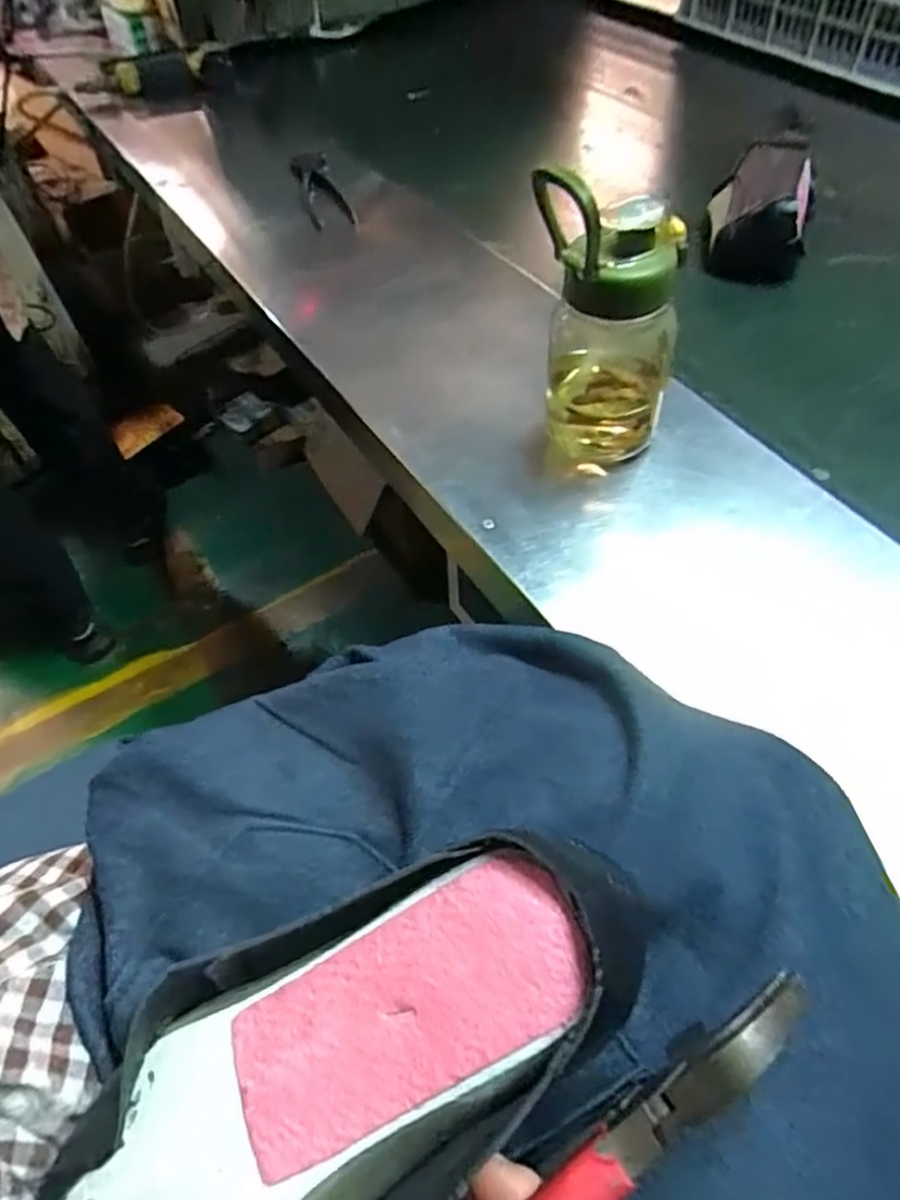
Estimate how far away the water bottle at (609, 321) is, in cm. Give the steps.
Endpoints: (577, 174), (595, 473)
Real size ≈ 21.0 cm
Size in the image = √((595 − 577)² + (473 − 174)²) = 300 px
Focal length ≈ 700 px
Depth = focal length × real size / size in the image = 700 × 21.0 / 300 = 49.0 cm
